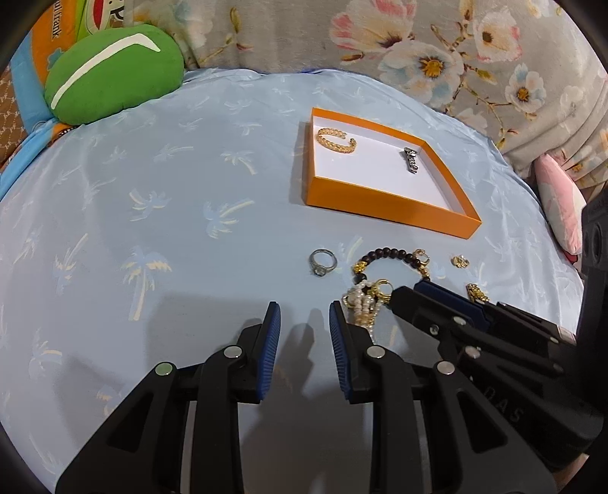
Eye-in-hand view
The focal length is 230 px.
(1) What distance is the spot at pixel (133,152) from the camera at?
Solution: It's about 22.0 centimeters away.
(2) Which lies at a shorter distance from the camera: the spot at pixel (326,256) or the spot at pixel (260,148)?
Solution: I'd say the spot at pixel (326,256).
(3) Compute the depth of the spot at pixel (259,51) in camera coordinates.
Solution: I'd estimate 40.3 centimeters.
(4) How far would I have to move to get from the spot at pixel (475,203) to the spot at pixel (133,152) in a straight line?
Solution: 51.5 centimeters or so.
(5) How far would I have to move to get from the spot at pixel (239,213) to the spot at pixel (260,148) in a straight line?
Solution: That's roughly 11.7 centimeters.
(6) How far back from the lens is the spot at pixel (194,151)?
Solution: The spot at pixel (194,151) sits about 23.9 centimeters away.
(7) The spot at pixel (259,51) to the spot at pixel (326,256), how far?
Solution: Around 53.5 centimeters, point to point.
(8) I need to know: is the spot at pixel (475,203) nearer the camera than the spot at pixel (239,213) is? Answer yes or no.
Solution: no
